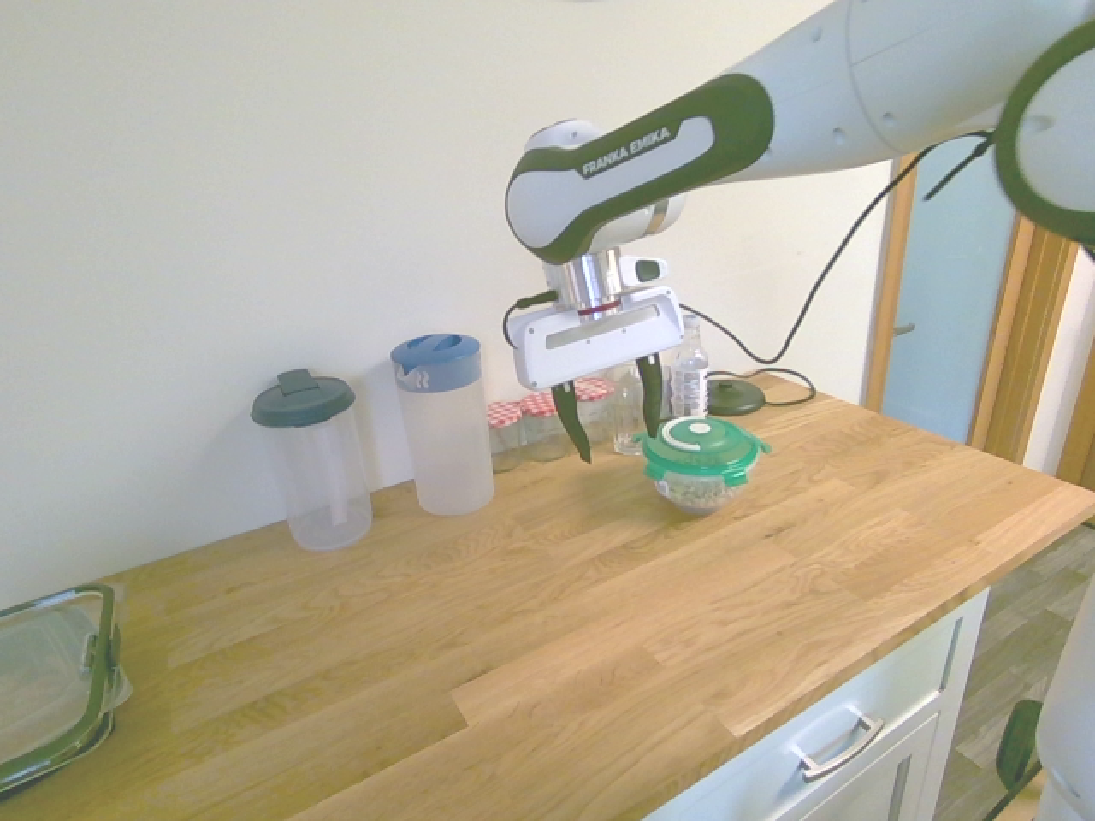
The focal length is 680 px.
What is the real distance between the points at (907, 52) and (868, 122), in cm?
4.4
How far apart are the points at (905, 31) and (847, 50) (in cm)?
3.4
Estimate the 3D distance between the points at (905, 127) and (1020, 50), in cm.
6.7
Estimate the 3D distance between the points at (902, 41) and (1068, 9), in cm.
7.7
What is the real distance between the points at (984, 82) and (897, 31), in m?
0.06
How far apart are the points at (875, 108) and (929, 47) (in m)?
0.04
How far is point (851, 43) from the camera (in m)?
0.41
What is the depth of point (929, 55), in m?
0.38
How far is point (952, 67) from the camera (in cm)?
38.2
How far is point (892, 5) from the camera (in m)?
0.39
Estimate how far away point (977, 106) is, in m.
0.40
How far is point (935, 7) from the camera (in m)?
0.38
